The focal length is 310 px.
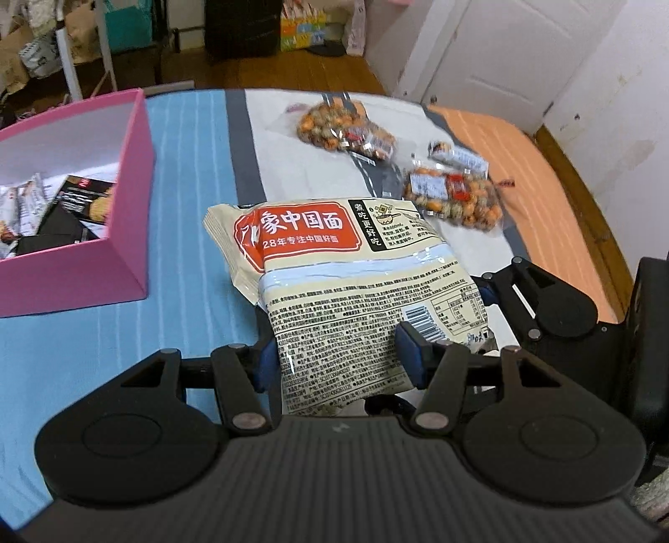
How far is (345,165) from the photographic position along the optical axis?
1.307 feet

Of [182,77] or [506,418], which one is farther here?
[182,77]

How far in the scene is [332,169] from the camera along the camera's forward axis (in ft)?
1.276

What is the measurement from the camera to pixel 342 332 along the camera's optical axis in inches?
5.73

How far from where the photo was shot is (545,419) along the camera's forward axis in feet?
0.168

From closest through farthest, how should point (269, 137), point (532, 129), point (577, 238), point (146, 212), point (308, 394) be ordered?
point (308, 394)
point (146, 212)
point (269, 137)
point (577, 238)
point (532, 129)

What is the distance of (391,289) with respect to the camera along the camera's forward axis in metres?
0.168

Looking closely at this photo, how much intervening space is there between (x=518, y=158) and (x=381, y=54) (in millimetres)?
1174

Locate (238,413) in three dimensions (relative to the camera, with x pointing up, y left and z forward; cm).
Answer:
(-3.6, 2.3, 6.2)

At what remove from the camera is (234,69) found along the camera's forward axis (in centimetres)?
121.5

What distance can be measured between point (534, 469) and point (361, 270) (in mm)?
133

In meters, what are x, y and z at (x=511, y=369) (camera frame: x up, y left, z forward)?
(-0.033, -0.050, 0.076)

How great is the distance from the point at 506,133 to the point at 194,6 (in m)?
1.520

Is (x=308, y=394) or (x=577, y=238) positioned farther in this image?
(x=577, y=238)

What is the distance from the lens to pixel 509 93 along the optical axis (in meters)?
1.279

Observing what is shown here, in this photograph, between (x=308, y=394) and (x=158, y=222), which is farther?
(x=158, y=222)

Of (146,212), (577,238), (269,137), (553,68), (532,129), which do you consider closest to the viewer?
(146,212)

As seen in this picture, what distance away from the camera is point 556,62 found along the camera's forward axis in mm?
1071

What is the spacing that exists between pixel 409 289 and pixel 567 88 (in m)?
1.933

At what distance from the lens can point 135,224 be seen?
250 mm

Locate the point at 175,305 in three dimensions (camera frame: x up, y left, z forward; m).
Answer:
(-0.046, 0.156, 0.269)

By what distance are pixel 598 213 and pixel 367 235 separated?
174.4 cm

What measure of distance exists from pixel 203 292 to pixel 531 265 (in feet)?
0.928
